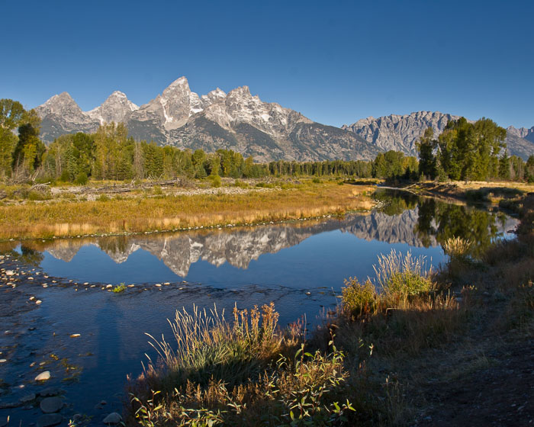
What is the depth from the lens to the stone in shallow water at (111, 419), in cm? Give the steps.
Edge pixels: (103, 419), (122, 419)
Actual size across the view ≈ 31.0 cm
Size in the image = 122 - 103 = 19 px
Focal length ≈ 350 px
Depth = focal length · actual size / size in the image = 350 · 31.0 / 19 = 571.1 cm
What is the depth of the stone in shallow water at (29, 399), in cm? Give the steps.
Edge pixels: (19, 401), (36, 394)
Actual size across the view ≈ 32.2 cm
Size in the image = √((36 - 19)² + (401 - 394)²) = 18 px
Depth = focal length · actual size / size in the image = 350 · 32.2 / 18 = 626.1 cm
